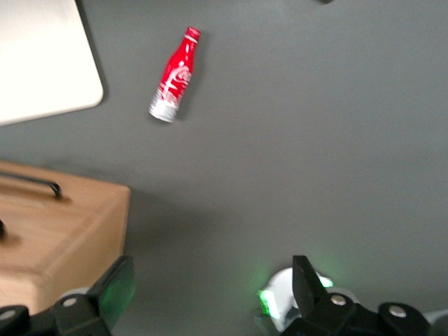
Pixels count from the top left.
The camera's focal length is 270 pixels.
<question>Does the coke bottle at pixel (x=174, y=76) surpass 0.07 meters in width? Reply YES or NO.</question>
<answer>NO</answer>
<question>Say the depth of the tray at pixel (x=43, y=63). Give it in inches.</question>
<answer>roughly 21.6 inches</answer>
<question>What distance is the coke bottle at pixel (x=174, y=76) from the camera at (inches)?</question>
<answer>roughly 20.6 inches</answer>
